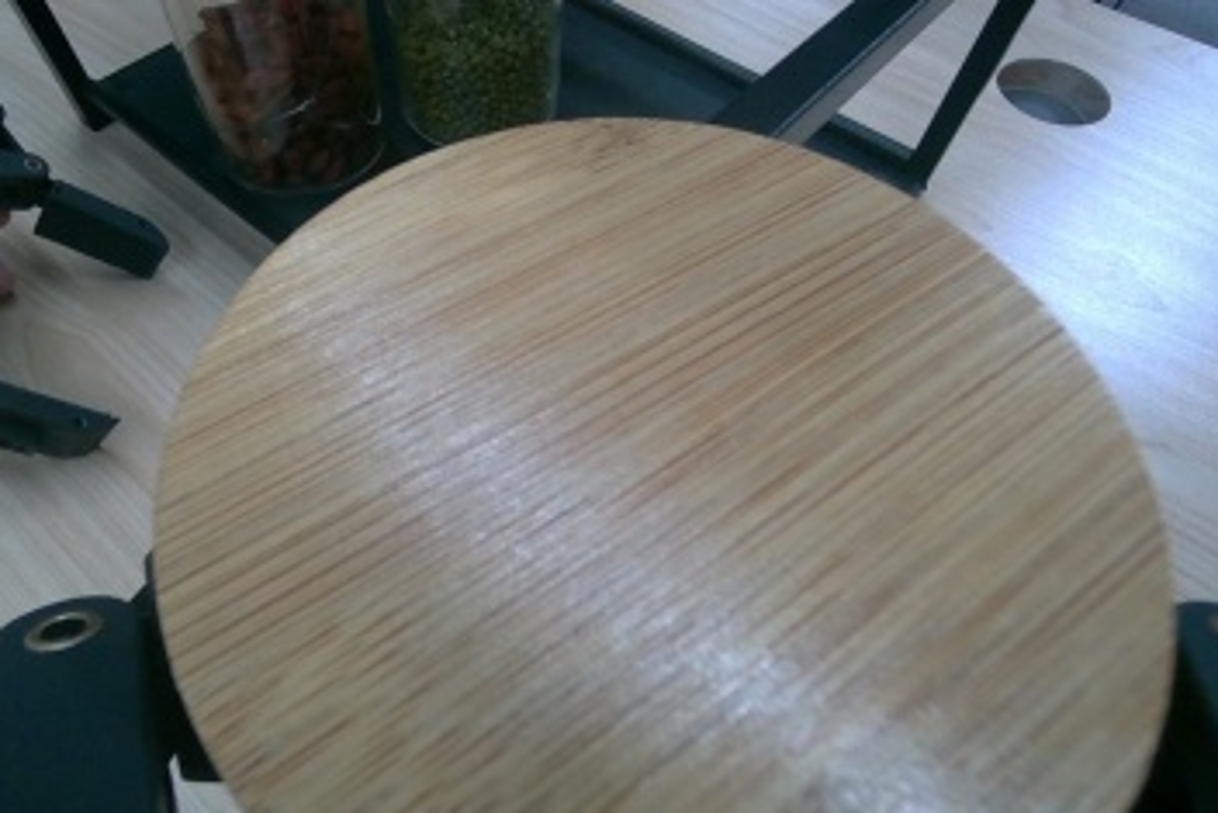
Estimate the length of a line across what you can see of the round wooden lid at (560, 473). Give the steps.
Actual span: about 8.7 cm
Edges: (160, 473), (1143, 473)
Span in pixels = 1143 - 160 = 983 px
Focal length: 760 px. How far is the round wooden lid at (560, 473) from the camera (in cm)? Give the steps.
Distance from the camera = focal length * actual span / span in pixels = 760 * 8.7 / 983 = 6.7 cm
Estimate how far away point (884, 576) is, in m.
0.061
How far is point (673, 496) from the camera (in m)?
0.065
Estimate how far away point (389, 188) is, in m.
0.082
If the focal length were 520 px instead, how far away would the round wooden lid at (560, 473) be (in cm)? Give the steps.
Distance from the camera = focal length * actual span / span in pixels = 520 * 8.7 / 983 = 4.6 cm
